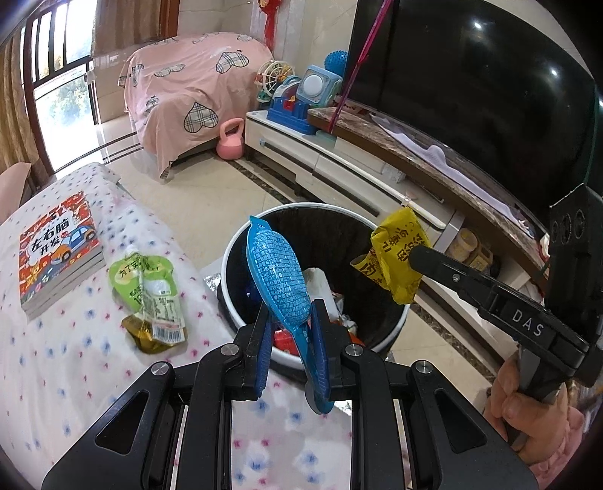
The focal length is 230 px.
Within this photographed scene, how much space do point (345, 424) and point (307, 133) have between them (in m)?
1.073

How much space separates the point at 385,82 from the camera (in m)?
0.732

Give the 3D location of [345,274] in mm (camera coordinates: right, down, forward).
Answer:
(80, 39, 331)

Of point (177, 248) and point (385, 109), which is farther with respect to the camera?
point (385, 109)

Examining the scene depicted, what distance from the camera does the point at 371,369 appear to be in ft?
0.220

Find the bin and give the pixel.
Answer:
(241, 245)

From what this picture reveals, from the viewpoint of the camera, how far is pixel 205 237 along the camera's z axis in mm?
930

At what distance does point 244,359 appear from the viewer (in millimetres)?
78

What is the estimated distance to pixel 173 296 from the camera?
216mm

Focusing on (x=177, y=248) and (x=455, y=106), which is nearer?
(x=177, y=248)

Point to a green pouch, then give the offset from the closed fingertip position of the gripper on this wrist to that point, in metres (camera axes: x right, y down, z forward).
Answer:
[151, 290], offset (-0.141, 0.009, 0.074)

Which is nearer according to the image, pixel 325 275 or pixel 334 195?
pixel 325 275

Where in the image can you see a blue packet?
(279, 275)

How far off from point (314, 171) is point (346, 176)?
16.4 centimetres

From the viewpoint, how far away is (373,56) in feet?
2.252

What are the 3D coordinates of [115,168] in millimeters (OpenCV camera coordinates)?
(-1306, -589, 1303)

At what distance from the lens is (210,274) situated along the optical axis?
1.784ft

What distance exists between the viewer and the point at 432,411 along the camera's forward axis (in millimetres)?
44

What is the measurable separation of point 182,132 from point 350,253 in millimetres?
1218

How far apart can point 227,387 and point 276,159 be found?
3.955ft
